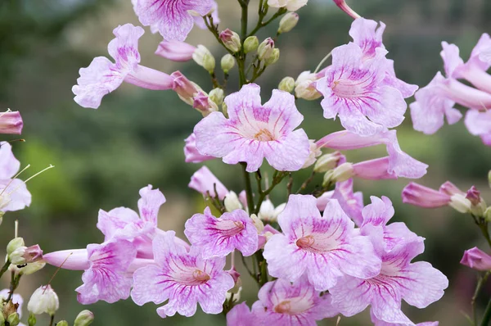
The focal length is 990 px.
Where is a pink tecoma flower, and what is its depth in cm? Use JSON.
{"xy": [318, 245], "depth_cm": 52.5}
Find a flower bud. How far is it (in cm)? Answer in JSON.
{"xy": [43, 301], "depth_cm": 57.1}
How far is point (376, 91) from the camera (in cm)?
54.8
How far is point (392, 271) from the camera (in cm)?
53.6
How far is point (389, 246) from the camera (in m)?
0.53
